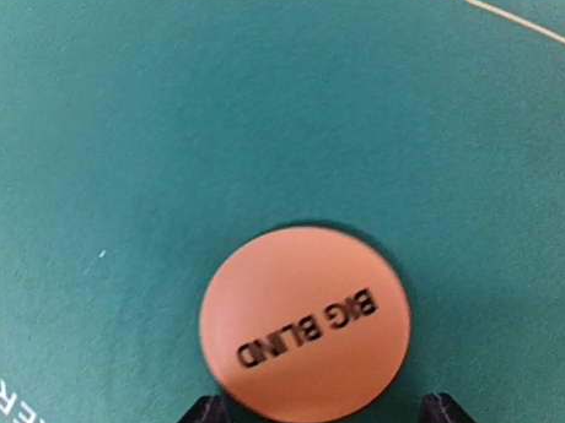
From the point at <290, 112> to the orange BIG BLIND button located at <306, 325> it is 5.0cm.
The distance between the camera and the green mat located at <166, 88> comes out to 10.0cm.
As the crow flies, the green mat located at <166, 88> to the point at <273, 270> is 5.2cm.
Relative to the camera, the point at <290, 112> sits at a depth of 9.8cm.
The z-distance from the camera to the orange BIG BLIND button located at <306, 325> is 9.4cm.
Straight-line distance, the point at <10, 71> to the point at <52, 79>: 1.8cm.
From the point at <311, 282> to the point at <307, 347> it is 1.5cm.
